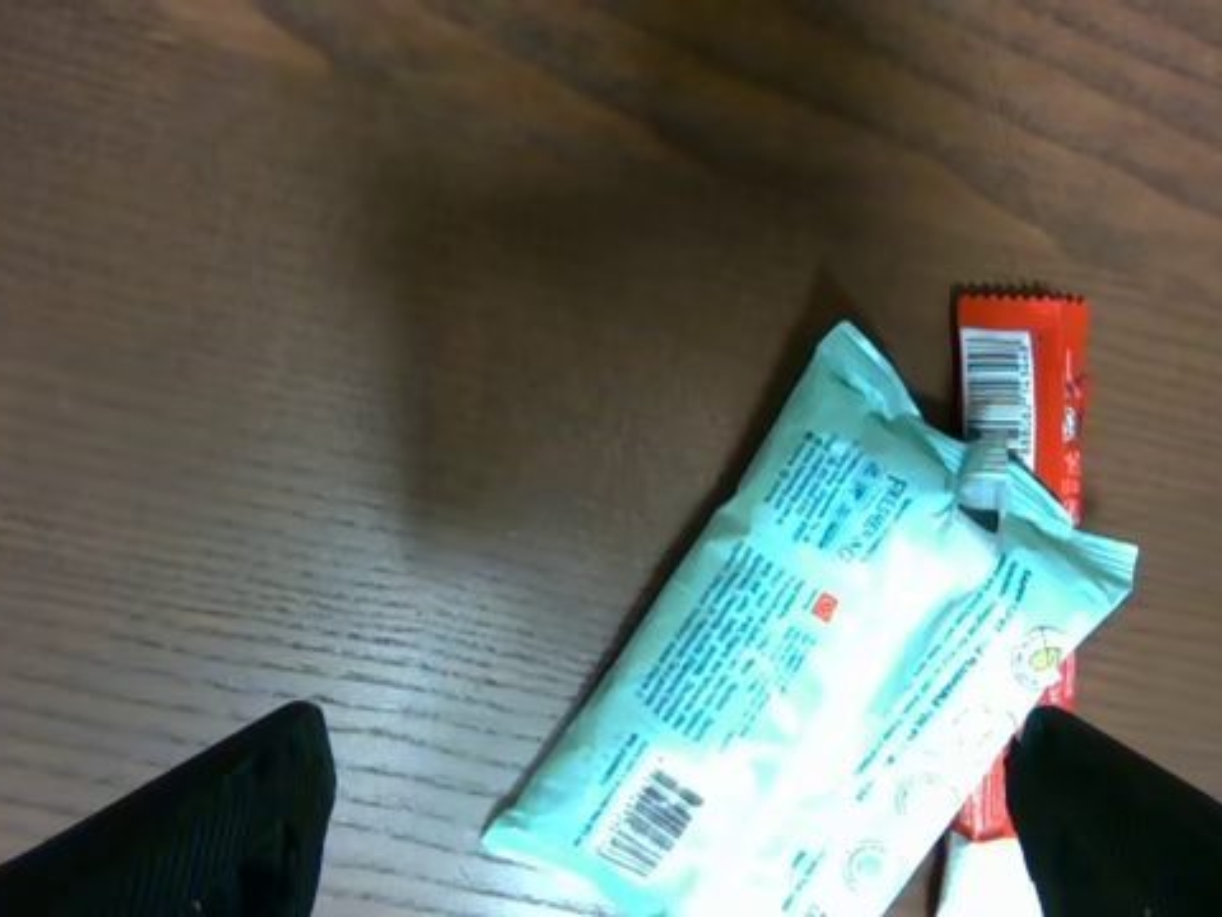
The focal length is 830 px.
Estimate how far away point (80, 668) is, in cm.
16.5
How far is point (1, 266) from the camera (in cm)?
15.6
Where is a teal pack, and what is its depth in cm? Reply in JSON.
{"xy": [836, 666], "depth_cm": 16.3}
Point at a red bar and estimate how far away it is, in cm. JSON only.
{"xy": [1029, 436], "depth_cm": 17.8}
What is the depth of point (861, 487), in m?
0.16
